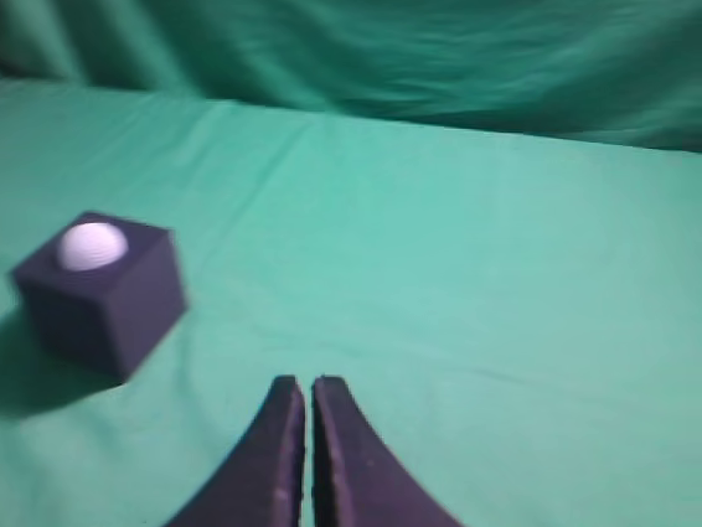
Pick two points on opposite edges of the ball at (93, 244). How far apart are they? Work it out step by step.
Actual span: about 3.3 cm
Edge pixels: (93, 223), (93, 269)
Span in the image = 269 - 223 = 46 px
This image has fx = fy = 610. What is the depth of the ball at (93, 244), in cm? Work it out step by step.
Depth = focal length * actual span / span in the image = 610 * 3.3 / 46 = 43.8 cm
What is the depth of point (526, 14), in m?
0.66
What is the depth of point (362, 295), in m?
0.50
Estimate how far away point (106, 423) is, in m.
0.41
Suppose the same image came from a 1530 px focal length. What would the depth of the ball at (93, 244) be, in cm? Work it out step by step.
Depth = focal length * actual span / span in the image = 1530 * 3.3 / 46 = 109.8 cm
